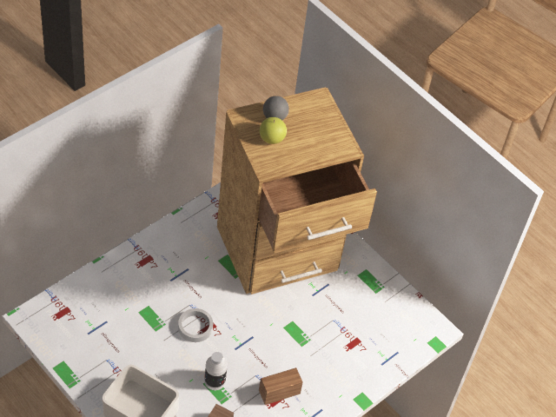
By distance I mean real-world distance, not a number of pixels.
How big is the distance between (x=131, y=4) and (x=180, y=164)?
4.795 ft

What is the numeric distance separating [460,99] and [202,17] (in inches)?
44.50

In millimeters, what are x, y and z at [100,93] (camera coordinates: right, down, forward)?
(-494, -320, 3447)

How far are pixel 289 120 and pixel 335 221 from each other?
0.292 m

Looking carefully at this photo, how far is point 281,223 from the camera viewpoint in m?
3.031

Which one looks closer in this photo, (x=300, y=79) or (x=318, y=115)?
(x=318, y=115)

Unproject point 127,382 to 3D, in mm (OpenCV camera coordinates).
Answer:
(-395, 456, 3249)

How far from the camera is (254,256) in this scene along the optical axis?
3.308 meters

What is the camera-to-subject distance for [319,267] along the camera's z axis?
11.359 ft

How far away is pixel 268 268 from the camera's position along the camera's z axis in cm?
336.9

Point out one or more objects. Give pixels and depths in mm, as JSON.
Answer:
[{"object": "ball", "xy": [275, 108], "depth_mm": 3125}]

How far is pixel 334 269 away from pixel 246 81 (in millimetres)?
1697

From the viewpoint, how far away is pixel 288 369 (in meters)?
3.243

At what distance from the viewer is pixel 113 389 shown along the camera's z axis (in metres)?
3.174

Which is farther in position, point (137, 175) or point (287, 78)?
point (287, 78)

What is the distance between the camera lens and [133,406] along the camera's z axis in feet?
10.530

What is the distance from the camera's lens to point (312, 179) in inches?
129.20
